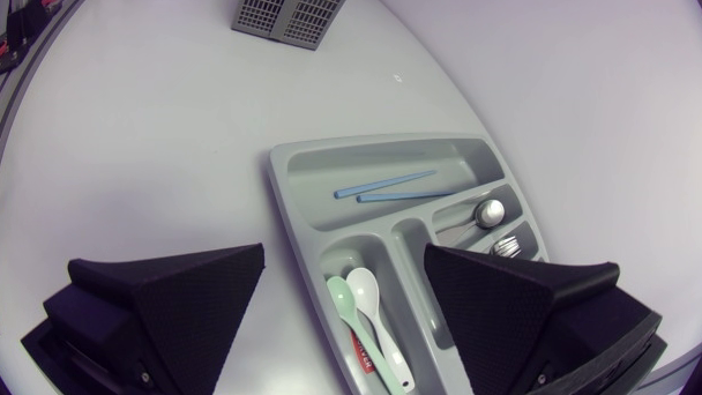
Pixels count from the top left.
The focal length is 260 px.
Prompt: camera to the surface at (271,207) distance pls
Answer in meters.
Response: 0.219m

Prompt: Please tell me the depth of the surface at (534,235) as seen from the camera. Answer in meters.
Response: 0.340m

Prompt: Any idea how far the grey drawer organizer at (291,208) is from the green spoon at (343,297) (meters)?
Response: 0.084m

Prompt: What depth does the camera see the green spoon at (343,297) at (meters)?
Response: 0.205m

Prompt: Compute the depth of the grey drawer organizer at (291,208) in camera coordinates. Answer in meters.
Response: 0.193m

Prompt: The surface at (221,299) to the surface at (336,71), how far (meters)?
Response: 0.376m

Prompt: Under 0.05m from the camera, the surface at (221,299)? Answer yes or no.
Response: no

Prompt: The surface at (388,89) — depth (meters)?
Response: 0.418m

